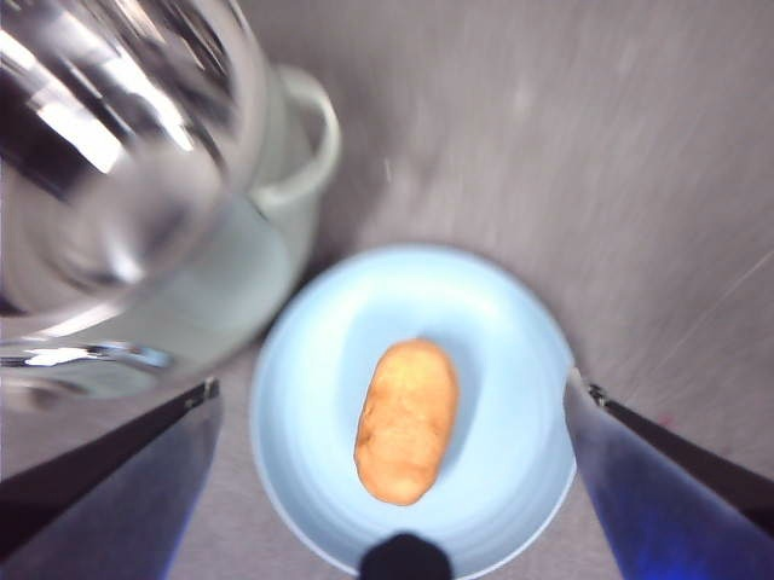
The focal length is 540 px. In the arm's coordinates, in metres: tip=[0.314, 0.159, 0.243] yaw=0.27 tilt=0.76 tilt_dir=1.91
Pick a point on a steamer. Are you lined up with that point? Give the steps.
Steamer: at (242, 278)
Where the gripper would land, going straight down: (413, 457)
Gap right in the image ≈ -0.092 m
Gap up in the image ≈ 0.091 m
Image right, in the arm's axes = (cos(yaw), sin(yaw)) = (cos(0.27), sin(0.27)) = (0.964, 0.267)
Image up, in the arm's axes = (-sin(yaw), cos(yaw)) = (-0.267, 0.964)
Move = gap right × image right + gap up × image up = -0.092 × (0.964, 0.267) + 0.091 × (-0.267, 0.964) = (-0.113, 0.063) m
Target = tip + move = (0.314, 0.159) + (-0.113, 0.063) = (0.201, 0.222) m
Length of the move = √((-0.113)² + 0.063²) = 0.129 m
Lined up (within 0.02 m)? 0.129 ≥ 0.02, so no
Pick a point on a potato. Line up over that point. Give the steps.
Potato: at (406, 418)
Where the gripper would land, going straight down: (413, 457)
Gap right in the image ≈ -0.003 m
Gap up in the image ≈ 0.020 m
Image right, in the arm's axes = (cos(yaw), sin(yaw)) = (cos(0.27), sin(0.27)) = (0.964, 0.267)
Image up, in the arm's axes = (-sin(yaw), cos(yaw)) = (-0.267, 0.964)
Move = gap right × image right + gap up × image up = -0.003 × (0.964, 0.267) + 0.020 × (-0.267, 0.964) = (-0.008, 0.018) m
Target = tip + move = (0.314, 0.159) + (-0.008, 0.018) = (0.306, 0.177) m
Length of the move = √((-0.008)² + 0.018²) = 0.01970 m
Lined up to begin with (within 0.02 m)? 0.01970 < 0.02, so yes
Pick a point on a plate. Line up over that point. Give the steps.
Plate: at (519, 363)
Where the gripper would land, going straight down: (413, 457)
Gap right in the image ≈ 0.069 m
Gap up in the image ≈ 0.063 m
Image right, in the arm's axes = (cos(yaw), sin(yaw)) = (cos(0.27), sin(0.27)) = (0.964, 0.267)
Image up, in the arm's axes = (-sin(yaw), cos(yaw)) = (-0.267, 0.964)
Move = gap right × image right + gap up × image up = 0.069 × (0.964, 0.267) + 0.063 × (-0.267, 0.964) = (0.050, 0.079) m
Target = tip + move = (0.314, 0.159) + (0.050, 0.079) = (0.364, 0.238) m
Length of the move = √(0.050² + 0.079²) = 0.093 m
Lined up to begin with (within 0.02 m)? 0.093 ≥ 0.02, so no
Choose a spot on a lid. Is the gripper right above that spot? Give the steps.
Lid: at (109, 170)
Where the gripper would land, going straight down: (413, 457)
Gap right in the image ≈ -0.223 m
Gap up in the image ≈ 0.204 m
Image right, in the arm's axes = (cos(yaw), sin(yaw)) = (cos(0.27), sin(0.27)) = (0.964, 0.267)
Image up, in the arm's axes = (-sin(yaw), cos(yaw)) = (-0.267, 0.964)
Move = gap right × image right + gap up × image up = -0.223 × (0.964, 0.267) + 0.204 × (-0.267, 0.964) = (-0.269, 0.137) m
Target = tip + move = (0.314, 0.159) + (-0.269, 0.137) = (0.045, 0.296) m
Length of the move = √((-0.269)² + 0.137²) = 0.302 m
Lined up (within 0.02 m)? 0.302 ≥ 0.02, so no
